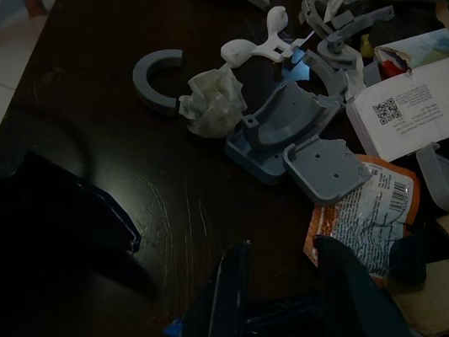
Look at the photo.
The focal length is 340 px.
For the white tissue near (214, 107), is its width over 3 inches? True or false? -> false
